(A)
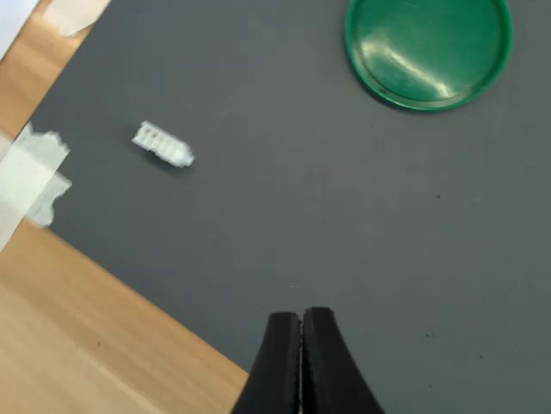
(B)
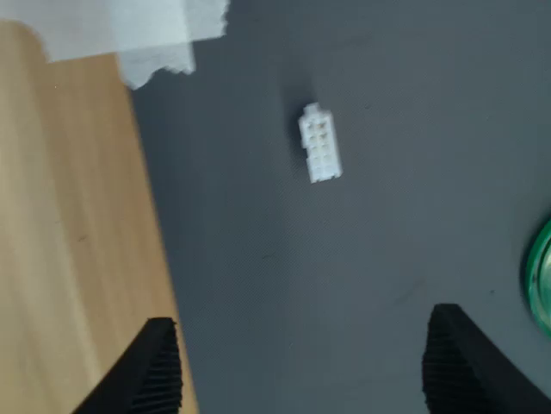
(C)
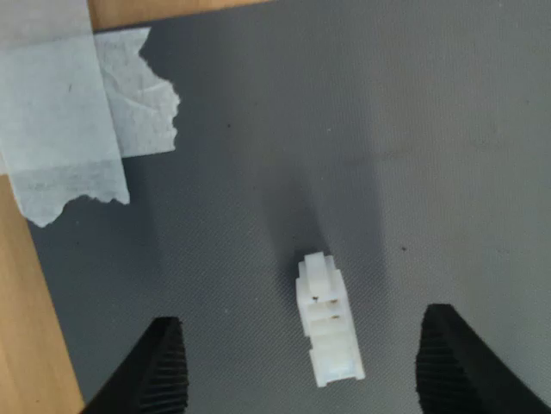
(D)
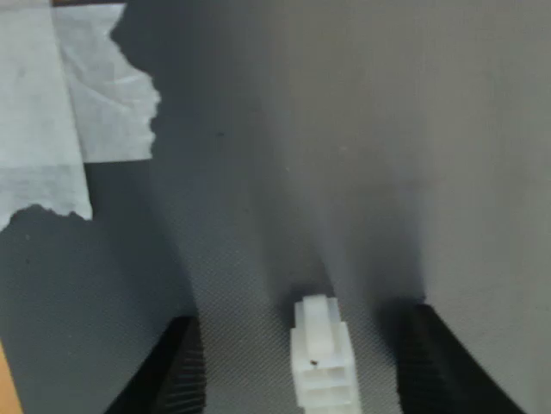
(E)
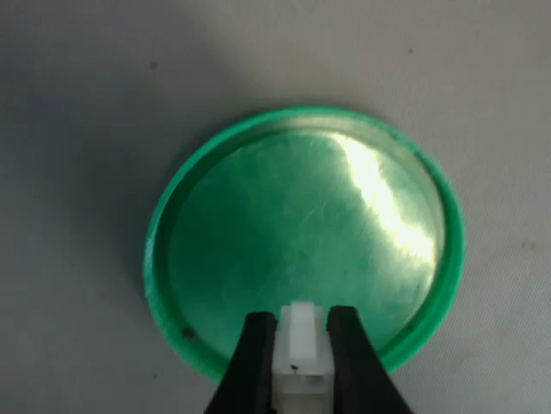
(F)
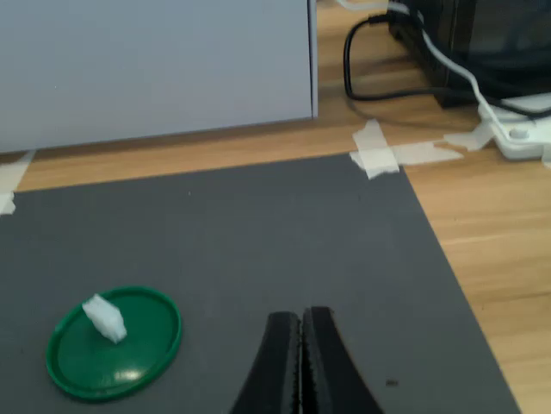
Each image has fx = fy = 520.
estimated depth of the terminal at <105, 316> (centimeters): 34.8
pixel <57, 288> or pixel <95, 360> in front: pixel <95, 360>
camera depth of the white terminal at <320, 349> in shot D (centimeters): 9.9
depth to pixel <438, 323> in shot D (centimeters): 10.7
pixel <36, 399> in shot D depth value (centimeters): 13.1
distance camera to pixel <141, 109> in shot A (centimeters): 29.6
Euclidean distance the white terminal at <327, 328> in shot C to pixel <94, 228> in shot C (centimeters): 6.8
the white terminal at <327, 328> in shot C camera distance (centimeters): 12.5
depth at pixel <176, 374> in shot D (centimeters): 10.0
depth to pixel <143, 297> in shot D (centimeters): 12.0
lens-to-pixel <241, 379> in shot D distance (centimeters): 12.7
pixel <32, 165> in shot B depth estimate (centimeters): 22.9
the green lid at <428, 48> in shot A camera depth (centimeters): 28.8
